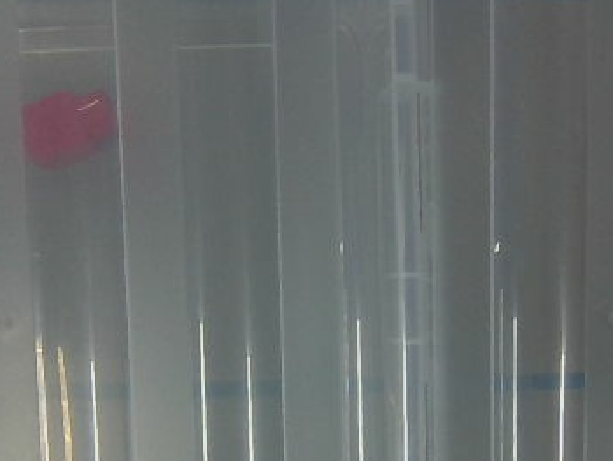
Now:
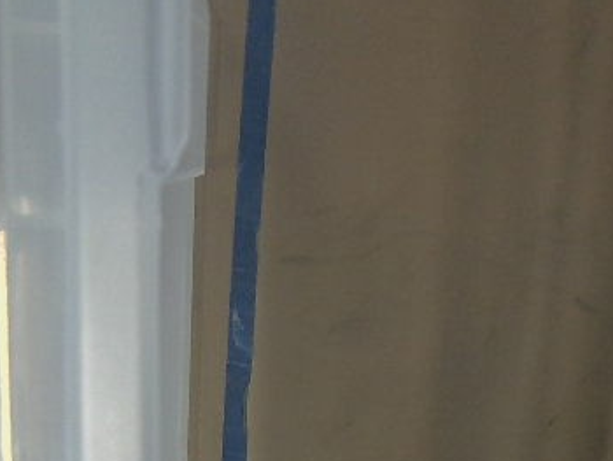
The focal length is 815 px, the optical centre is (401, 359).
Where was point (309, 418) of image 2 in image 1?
[437, 294]
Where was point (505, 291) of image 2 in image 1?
[550, 197]
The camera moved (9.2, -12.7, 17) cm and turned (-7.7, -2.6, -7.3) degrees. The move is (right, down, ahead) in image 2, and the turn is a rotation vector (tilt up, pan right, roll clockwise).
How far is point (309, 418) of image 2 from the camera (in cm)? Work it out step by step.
In image 1: (437, 294)
Lens distortion: small
Without the rotation = (437, 294) rotated by (7.7, 2.6, 7.3) degrees = (490, 189)
Shift in y = 189 - 418 = -229 px
Pixels from centre = 189 - 359 = -170 px
Depth = (focal length * move down - pixels from centre * move ahead) / shift = (815 * (-12.7) - (-170) * 17) / (-229) = (-10350.5 - (-2890)) / (-229) = -7460.5 / (-229) = 32.6 cm
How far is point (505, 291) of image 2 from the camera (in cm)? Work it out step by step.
In image 1: (550, 197)
Lens distortion: small
Without the rotation = (550, 197) rotated by (7.7, 2.6, 7.3) degrees = (622, 101)
Shift in y = 101 - 291 = -190 px
Pixels from centre = 101 - 359 = -258 px
Depth = (focal length * move down - pixels from centre * move ahead) / shift = (815 * (-12.7) - (-258) * 17) / (-190) = (-10350.5 - (-4386)) / (-190) = -5964.5 / (-190) = 31.4 cm
